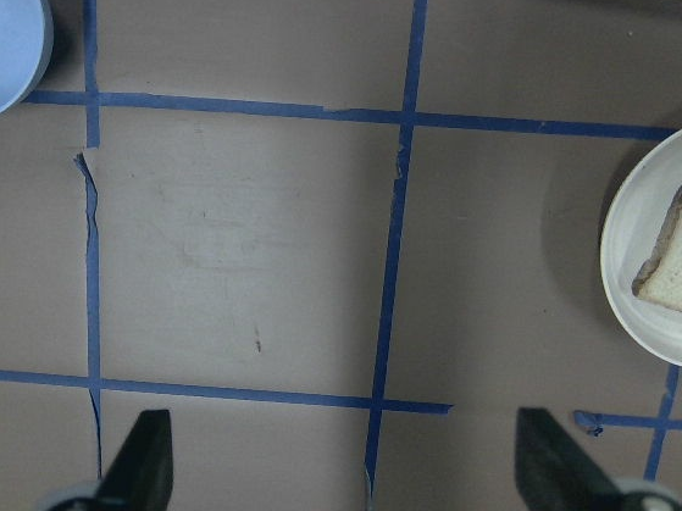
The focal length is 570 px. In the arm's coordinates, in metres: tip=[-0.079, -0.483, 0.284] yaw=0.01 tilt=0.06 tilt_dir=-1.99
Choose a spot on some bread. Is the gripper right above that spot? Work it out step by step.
Bread: at (659, 279)
Going straight down, the gripper lands at: (321, 232)
Gap right in the image ≈ 0.254 m
Gap up in the image ≈ -0.038 m
Image right, in the arm's axes = (cos(yaw), sin(yaw)) = (cos(0.01), sin(0.01)) = (1.000, 0.010)
Image up, in the arm's axes = (-sin(yaw), cos(yaw)) = (-0.010, 1.000)
Move = gap right · image right + gap up · image up = 0.254 · (1.000, 0.010) + (-0.038) · (-0.010, 1.000) = (0.254, -0.035) m
Goal = tip + move = (-0.079, -0.483) + (0.254, -0.035) = (0.175, -0.518) m
Length of the move = √(0.254² + (-0.035)²) = 0.256 m
Lined up (within 0.02 m)? 0.256 ≥ 0.02, so no
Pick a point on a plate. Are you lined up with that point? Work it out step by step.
Plate: at (646, 194)
Going straight down, the gripper lands at: (321, 232)
Gap right in the image ≈ 0.246 m
Gap up in the image ≈ 0.026 m
Image right, in the arm's axes = (cos(yaw), sin(yaw)) = (cos(0.01), sin(0.01)) = (1.000, 0.010)
Image up, in the arm's axes = (-sin(yaw), cos(yaw)) = (-0.010, 1.000)
Move = gap right · image right + gap up · image up = 0.246 · (1.000, 0.010) + 0.026 · (-0.010, 1.000) = (0.246, 0.028) m
Goal = tip + move = (-0.079, -0.483) + (0.246, 0.028) = (0.167, -0.455) m
Length of the move = √(0.246² + 0.028²) = 0.248 m
Lined up (within 0.02 m)? 0.248 ≥ 0.02, so no
